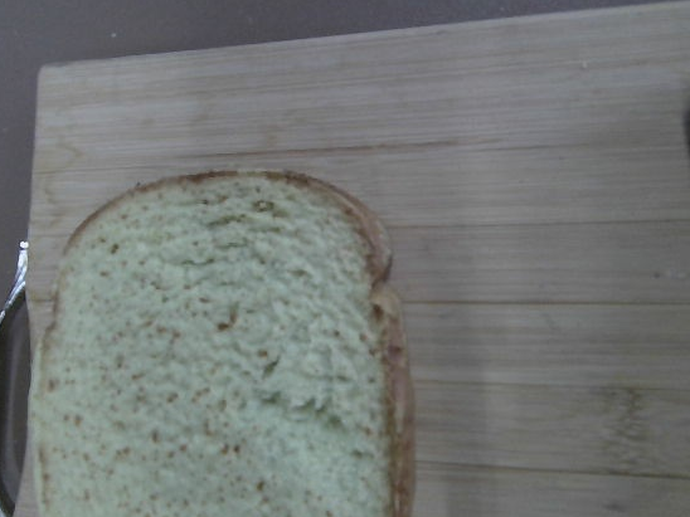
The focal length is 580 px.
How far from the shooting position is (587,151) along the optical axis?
17.3 cm

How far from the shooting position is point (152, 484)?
0.16 meters

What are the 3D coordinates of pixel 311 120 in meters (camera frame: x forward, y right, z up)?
(0.190, -0.011, 0.045)

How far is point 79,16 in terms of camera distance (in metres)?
0.23

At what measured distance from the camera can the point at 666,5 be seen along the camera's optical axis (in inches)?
6.85

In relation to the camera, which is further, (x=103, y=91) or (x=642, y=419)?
(x=103, y=91)

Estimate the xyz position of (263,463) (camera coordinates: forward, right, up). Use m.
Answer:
(0.157, -0.022, -0.056)

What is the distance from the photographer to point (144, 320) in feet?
0.56

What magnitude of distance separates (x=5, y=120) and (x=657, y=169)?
236 millimetres

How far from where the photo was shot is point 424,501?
0.17m

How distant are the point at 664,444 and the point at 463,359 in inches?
2.25

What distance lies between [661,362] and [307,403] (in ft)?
0.32

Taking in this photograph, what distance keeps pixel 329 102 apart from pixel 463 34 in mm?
47

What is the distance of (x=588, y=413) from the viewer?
165mm

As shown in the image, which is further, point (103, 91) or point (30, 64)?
point (30, 64)

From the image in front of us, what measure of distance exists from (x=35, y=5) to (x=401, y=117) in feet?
0.54

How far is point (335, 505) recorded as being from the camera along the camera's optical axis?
0.15 m

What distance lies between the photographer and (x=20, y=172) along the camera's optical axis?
225mm

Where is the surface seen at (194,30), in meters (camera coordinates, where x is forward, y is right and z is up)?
(0.217, -0.057, 0.086)

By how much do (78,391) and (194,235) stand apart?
0.06 m

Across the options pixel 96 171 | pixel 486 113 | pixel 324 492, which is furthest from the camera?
pixel 96 171

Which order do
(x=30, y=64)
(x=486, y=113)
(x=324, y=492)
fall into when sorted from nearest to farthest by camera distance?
(x=324, y=492) → (x=486, y=113) → (x=30, y=64)

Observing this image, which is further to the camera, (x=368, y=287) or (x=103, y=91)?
(x=103, y=91)
